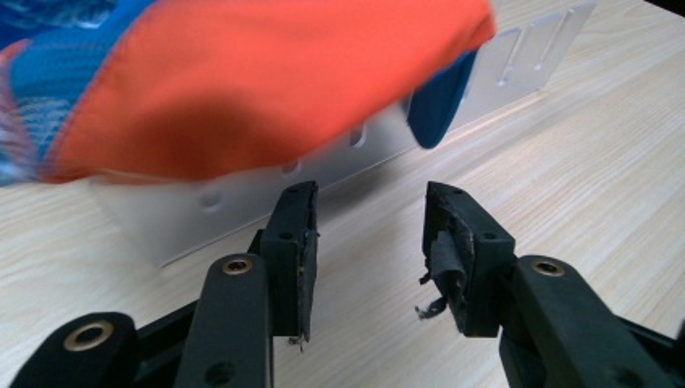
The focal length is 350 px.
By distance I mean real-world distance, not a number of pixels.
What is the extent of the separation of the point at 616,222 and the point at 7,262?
0.32 metres

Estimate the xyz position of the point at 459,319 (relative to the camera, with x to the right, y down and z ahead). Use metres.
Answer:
(0.028, 0.030, 0.085)

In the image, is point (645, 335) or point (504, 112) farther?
point (504, 112)

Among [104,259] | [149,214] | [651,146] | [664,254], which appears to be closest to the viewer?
[149,214]

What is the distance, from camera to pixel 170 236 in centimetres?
15.5

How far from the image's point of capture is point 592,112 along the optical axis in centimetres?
26.5

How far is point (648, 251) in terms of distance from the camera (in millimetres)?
192

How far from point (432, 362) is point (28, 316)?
0.580 ft

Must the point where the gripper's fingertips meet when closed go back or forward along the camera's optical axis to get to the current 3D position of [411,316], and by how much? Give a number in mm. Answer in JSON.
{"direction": "forward", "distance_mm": 49}

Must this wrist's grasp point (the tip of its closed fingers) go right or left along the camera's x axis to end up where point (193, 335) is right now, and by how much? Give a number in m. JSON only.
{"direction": "left", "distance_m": 0.033}

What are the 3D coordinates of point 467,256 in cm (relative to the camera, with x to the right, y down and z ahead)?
(2.9, 1.5, 8.2)

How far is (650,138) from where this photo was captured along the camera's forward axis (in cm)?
25.1

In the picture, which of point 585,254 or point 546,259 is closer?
point 546,259

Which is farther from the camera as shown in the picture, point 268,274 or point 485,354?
point 485,354

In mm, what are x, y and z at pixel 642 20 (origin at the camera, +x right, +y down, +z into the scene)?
(315, -183, 367)

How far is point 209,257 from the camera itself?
17.4 centimetres

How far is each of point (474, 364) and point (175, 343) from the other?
0.13m

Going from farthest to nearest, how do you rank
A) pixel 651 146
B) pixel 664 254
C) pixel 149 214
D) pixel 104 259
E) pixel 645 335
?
pixel 651 146 > pixel 664 254 > pixel 104 259 > pixel 149 214 > pixel 645 335

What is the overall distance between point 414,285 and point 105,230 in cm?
15.9

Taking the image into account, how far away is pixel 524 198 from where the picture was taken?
20.9 cm

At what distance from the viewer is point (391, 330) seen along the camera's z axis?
0.16 m

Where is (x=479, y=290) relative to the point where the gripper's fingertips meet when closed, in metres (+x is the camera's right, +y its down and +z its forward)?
(0.022, 0.014, -0.034)

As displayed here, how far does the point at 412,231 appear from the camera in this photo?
0.19 metres

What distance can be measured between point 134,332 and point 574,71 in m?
0.36

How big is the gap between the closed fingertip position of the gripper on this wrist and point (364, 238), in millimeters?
74

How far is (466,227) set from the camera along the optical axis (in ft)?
0.28

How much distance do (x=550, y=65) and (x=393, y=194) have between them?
6.24 inches
